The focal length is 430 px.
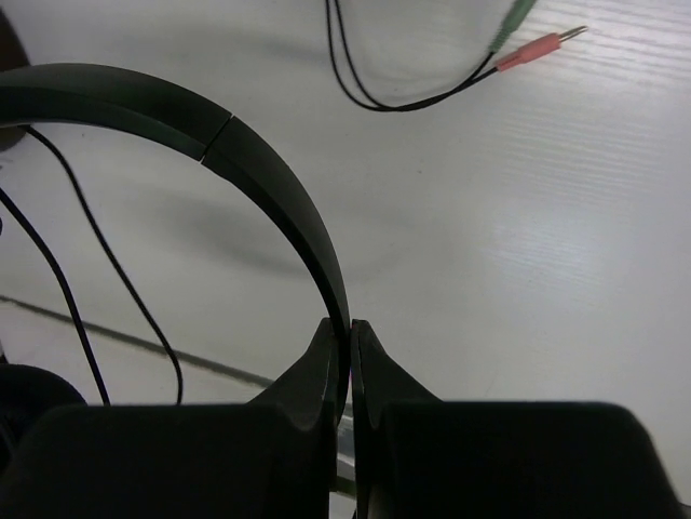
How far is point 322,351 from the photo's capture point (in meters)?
0.108

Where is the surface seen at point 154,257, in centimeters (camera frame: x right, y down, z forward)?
(-18.1, -0.6, 38.5)

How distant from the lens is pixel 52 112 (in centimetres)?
8.8

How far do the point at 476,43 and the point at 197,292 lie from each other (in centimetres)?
30.4

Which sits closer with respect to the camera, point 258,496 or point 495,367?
point 258,496

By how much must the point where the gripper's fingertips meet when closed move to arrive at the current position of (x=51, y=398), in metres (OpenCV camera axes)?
(-0.116, 0.031, 0.016)

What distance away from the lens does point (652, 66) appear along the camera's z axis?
22.5cm

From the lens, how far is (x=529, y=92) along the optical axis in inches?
9.67

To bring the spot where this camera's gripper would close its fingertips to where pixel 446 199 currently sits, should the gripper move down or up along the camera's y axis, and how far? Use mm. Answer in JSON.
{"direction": "up", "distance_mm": 66}

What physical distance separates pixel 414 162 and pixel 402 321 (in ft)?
0.432

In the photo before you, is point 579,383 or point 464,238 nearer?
point 464,238

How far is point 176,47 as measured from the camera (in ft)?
0.939

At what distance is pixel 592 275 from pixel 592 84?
4.88 inches

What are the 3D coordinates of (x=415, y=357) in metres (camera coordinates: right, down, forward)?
(0.053, 0.079, 0.363)

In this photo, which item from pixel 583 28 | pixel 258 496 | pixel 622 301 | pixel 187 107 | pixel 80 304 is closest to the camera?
pixel 258 496

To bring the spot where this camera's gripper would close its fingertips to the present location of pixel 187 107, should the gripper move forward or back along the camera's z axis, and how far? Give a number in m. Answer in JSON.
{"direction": "back", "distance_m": 0.052}

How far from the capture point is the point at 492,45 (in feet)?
0.781

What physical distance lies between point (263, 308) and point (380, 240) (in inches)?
5.19

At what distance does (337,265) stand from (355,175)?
0.185 m

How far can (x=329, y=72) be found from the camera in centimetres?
26.9

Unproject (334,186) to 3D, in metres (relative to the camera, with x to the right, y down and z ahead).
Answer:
(-0.014, -0.056, 0.306)

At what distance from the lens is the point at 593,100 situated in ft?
0.785

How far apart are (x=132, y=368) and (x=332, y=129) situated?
0.361 m

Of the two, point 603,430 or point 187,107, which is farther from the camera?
point 187,107

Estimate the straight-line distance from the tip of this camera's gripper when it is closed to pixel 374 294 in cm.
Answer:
19.5

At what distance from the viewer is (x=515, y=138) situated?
0.852 feet

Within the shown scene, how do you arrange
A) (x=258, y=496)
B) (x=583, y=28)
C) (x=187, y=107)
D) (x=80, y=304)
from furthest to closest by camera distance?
(x=80, y=304)
(x=583, y=28)
(x=187, y=107)
(x=258, y=496)
